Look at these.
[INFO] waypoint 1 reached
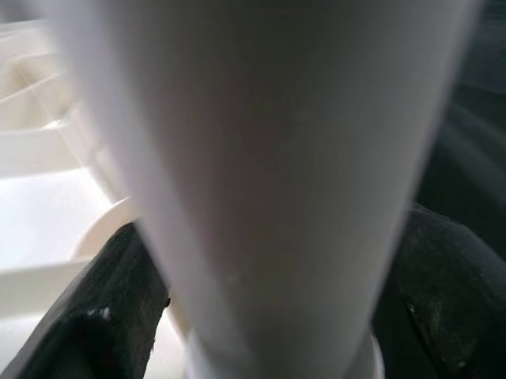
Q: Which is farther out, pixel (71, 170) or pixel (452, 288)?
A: Pixel (71, 170)
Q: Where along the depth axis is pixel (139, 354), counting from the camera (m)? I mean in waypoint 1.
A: 0.063 m
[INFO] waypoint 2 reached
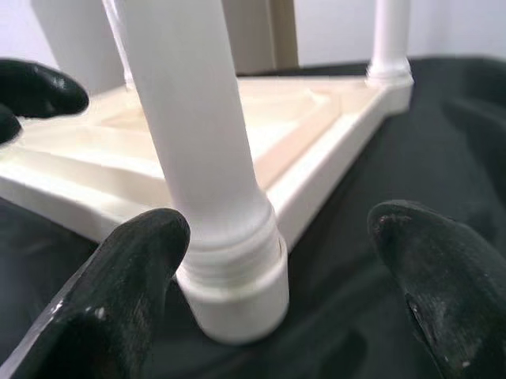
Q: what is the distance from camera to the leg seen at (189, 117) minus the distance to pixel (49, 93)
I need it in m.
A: -0.052 m
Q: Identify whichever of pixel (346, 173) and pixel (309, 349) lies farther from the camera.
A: Pixel (346, 173)
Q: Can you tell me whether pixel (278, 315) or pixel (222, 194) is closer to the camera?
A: Pixel (222, 194)
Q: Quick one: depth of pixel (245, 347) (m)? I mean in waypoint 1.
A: 0.062 m
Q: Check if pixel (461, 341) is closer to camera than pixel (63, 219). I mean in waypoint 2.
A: Yes
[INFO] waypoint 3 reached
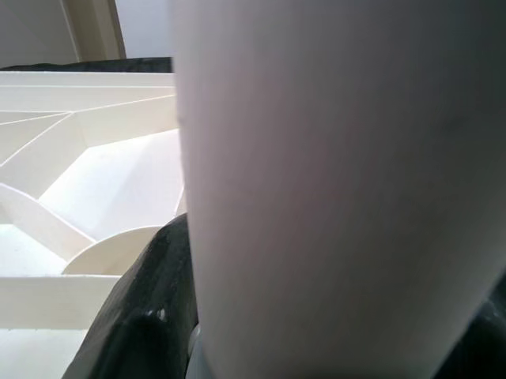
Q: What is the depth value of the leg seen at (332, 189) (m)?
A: 0.050 m
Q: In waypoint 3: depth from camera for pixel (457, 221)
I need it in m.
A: 0.052 m
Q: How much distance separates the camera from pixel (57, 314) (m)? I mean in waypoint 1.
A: 0.054 m
